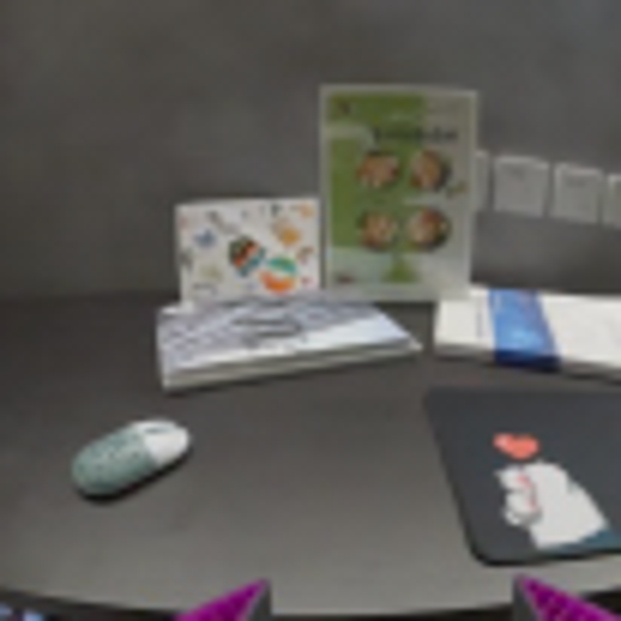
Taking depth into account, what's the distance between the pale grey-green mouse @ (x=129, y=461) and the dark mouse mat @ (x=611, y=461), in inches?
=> About 16.8 inches, straight-line.
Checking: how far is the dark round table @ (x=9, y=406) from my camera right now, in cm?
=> Close to 51.0 centimeters.
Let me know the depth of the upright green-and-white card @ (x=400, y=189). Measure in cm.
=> It's 71.7 centimeters away.
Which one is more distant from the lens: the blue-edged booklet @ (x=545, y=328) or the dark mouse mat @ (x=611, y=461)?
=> The blue-edged booklet is further.
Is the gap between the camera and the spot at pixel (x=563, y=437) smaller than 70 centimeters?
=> Yes
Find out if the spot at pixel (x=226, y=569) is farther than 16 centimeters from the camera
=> Yes
